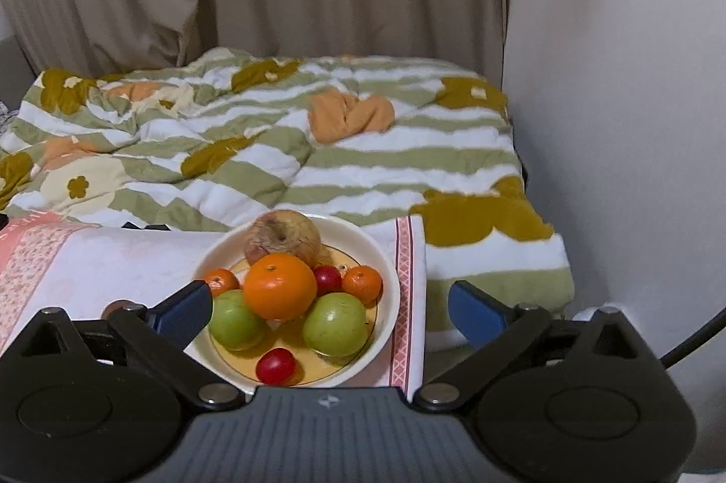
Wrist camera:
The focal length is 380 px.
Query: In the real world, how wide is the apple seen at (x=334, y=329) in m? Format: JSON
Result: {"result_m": 0.052}
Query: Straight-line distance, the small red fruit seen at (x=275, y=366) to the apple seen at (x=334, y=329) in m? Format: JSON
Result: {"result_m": 0.056}
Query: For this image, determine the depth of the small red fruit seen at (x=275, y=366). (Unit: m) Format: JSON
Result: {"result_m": 0.276}
